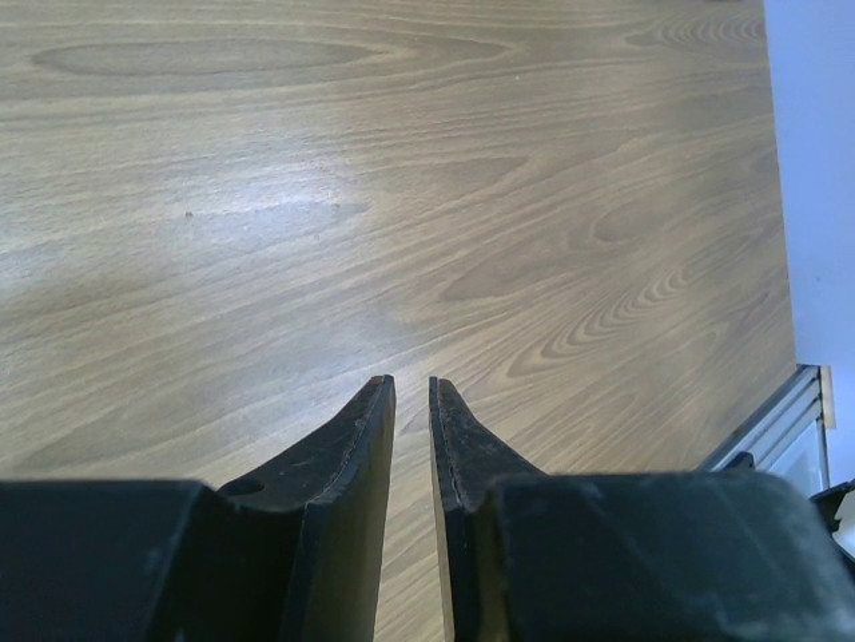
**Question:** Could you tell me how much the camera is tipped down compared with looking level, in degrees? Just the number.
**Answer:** 54

